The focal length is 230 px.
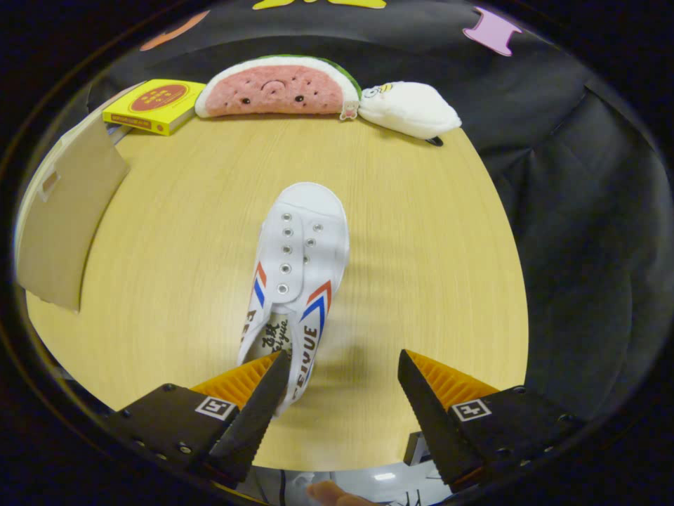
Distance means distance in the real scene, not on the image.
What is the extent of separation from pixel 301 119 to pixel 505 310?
1.634 ft

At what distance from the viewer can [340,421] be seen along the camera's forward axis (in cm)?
15.7

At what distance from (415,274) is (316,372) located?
0.162 m

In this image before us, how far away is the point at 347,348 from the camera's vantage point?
0.641 ft

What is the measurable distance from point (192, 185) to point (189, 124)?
220mm

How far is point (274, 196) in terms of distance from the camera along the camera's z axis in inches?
10.27

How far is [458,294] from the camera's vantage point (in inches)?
9.62

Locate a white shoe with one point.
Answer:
(298, 270)

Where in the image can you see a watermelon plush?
[278, 88]

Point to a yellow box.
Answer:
(154, 106)

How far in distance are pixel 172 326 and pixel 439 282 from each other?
0.302 meters

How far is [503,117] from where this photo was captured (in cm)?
44.6

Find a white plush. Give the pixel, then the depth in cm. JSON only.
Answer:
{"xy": [408, 109], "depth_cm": 29.3}

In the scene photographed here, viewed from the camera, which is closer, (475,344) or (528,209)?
(475,344)

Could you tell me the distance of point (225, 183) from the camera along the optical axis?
0.259 m

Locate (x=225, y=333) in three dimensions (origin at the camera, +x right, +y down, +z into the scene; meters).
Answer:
(-0.106, 0.085, 0.181)

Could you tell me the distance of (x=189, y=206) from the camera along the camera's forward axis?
23.3 centimetres

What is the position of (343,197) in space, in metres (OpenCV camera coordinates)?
(0.008, -0.081, 0.280)

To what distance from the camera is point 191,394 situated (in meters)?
0.064

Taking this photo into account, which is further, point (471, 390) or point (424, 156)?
point (424, 156)

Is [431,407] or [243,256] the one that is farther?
[243,256]
